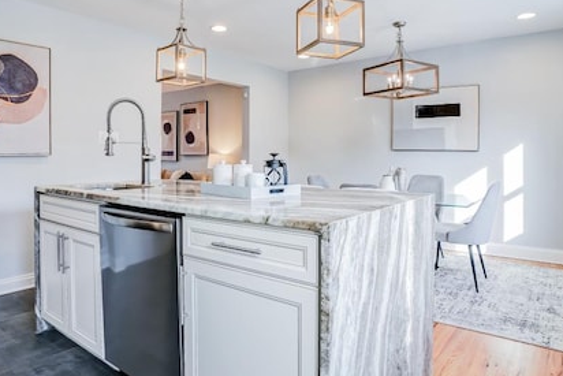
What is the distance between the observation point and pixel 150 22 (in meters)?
3.87

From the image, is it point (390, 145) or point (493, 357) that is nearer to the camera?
point (493, 357)

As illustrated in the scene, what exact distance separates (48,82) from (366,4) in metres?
2.84

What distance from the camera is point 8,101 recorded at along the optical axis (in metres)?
3.17

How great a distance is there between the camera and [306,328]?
4.33 feet

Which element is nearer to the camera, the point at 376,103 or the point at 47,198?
the point at 47,198

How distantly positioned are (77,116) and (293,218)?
10.2 feet

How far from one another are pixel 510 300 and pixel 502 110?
2269mm

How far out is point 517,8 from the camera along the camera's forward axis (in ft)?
12.2

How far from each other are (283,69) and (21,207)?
4088mm

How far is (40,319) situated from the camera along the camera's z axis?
2.60 meters

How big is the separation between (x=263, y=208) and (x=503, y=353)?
1882mm

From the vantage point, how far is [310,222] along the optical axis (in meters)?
1.27

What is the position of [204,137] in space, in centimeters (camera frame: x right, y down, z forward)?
(-137, -90, 718)

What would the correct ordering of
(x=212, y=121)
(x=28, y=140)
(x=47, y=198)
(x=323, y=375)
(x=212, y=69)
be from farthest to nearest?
1. (x=212, y=121)
2. (x=212, y=69)
3. (x=28, y=140)
4. (x=47, y=198)
5. (x=323, y=375)

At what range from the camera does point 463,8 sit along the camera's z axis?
3697 mm

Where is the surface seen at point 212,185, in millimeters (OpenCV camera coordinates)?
(-355, -18, 2097)

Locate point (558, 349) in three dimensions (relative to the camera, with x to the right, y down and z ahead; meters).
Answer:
(1.60, 0.93, 2.62)

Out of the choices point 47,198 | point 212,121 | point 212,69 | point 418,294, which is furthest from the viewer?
point 212,121

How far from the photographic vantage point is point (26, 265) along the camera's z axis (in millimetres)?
3466

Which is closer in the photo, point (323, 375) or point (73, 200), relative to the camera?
point (323, 375)

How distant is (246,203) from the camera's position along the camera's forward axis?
1759 millimetres

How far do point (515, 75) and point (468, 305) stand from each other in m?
2.75
